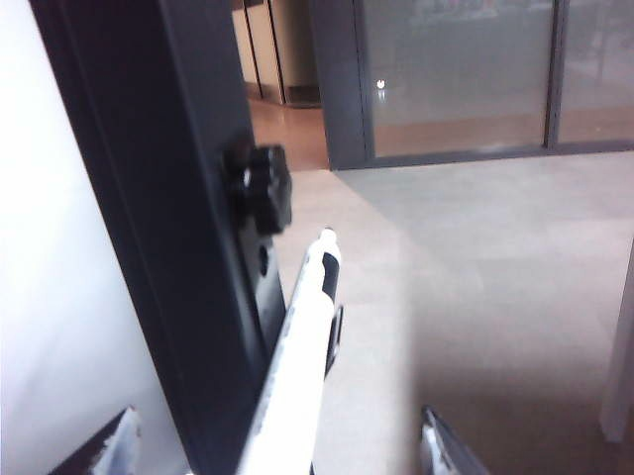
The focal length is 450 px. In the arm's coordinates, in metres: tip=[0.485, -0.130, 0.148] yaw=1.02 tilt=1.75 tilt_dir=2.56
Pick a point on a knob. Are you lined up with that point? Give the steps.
Knob: at (260, 189)
Where the gripper would land if lowered straight down: (287, 445)
Error right in the picture ≈ -0.001 m
Error up in the picture ≈ 0.027 m
Picture right, in the arm's axes = (cos(yaw), sin(yaw)) = (cos(1.02), sin(1.02)) = (0.523, 0.852)
Picture up, in the arm's axes = (-sin(yaw), cos(yaw)) = (-0.852, 0.523)
Move = error right × picture right + error up × picture up = -0.001 × (0.523, 0.852) + 0.027 × (-0.852, 0.523) = (-0.024, 0.013) m
Goal = tip + move = (0.485, -0.130) + (-0.024, 0.013) = (0.461, -0.117) m
Distance to move = √((-0.024)² + 0.013²) = 0.027 m
Lined up (within 0.02 m)? 0.027 ≥ 0.02, so no
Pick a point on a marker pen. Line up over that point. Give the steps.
Marker pen: at (302, 346)
Where the gripper would land if lowered straight down: (287, 445)
Error right in the picture ≈ 0.002 m
Error up in the picture ≈ 0.031 m
Picture right, in the arm's axes = (cos(yaw), sin(yaw)) = (cos(1.02), sin(1.02)) = (0.523, 0.852)
Picture up, in the arm's axes = (-sin(yaw), cos(yaw)) = (-0.852, 0.523)
Move = error right × picture right + error up × picture up = 0.002 × (0.523, 0.852) + 0.031 × (-0.852, 0.523) = (-0.025, 0.018) m
Goal = tip + move = (0.485, -0.130) + (-0.025, 0.018) = (0.460, -0.112) m
Distance to move = √((-0.025)² + 0.018²) = 0.031 m
Lined up before moving (within 0.02 m)? 0.031 ≥ 0.02, so no
